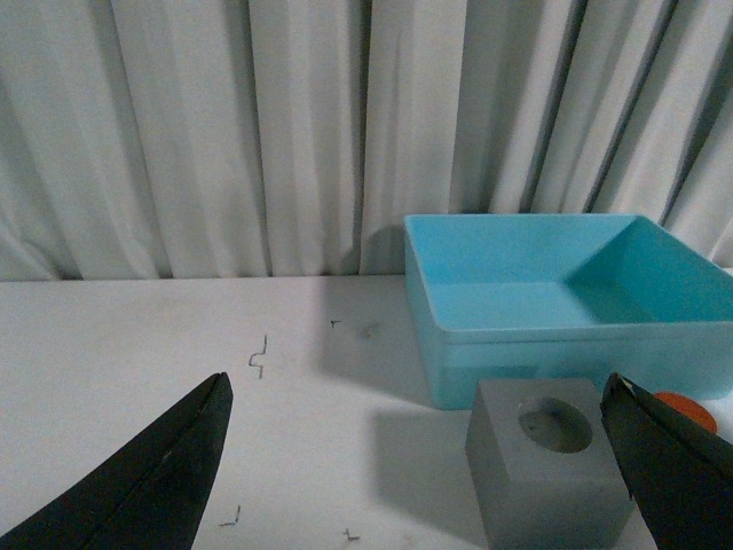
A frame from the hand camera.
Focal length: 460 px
Quick one: the point at 352,485 or the round-recess cube @ 551,477, which is farther out from the camera? The point at 352,485
Quick one: the point at 54,376 or the point at 73,240, which is farther out from the camera? The point at 73,240
Quick one: depth of the point at 659,266? 21.5 inches
How far does the point at 638,293 lie from the point of view of this shot? 22.8 inches
Would you say the point at 343,164 lies more than 10 inches from where the camera is? (yes/no) Yes
Is it more than 50 inches from the camera to the point at 549,180? (yes/no) No
Please determine how far apart the point at 352,485 and the round-recess cube @ 551,477 are. 6.2 inches
